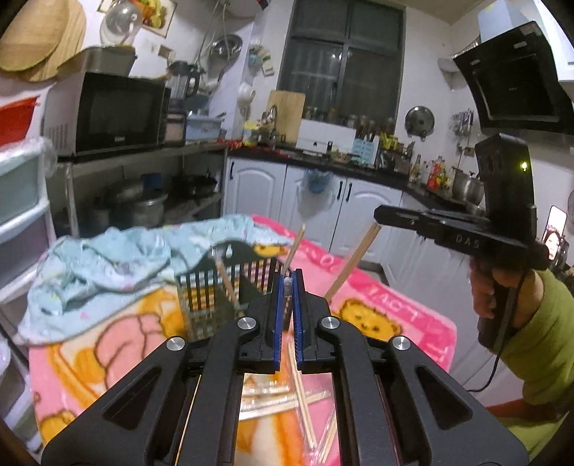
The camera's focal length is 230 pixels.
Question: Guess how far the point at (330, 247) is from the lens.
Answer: Looking through the camera, the point at (330, 247) is about 166 cm away.

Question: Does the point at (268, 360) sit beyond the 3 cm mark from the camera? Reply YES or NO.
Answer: YES

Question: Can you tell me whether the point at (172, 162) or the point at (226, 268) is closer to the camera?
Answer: Of the point at (226, 268) and the point at (172, 162), the one nearer the lens is the point at (226, 268).

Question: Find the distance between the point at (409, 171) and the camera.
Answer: In camera coordinates, the point at (409, 171) has a depth of 172 cm.

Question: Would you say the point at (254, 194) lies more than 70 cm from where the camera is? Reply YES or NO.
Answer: YES

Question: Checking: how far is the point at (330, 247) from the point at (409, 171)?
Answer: The point at (409, 171) lies at a distance from the point at (330, 247) of about 98 cm.

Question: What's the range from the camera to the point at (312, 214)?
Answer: In camera coordinates, the point at (312, 214) has a depth of 157 cm.

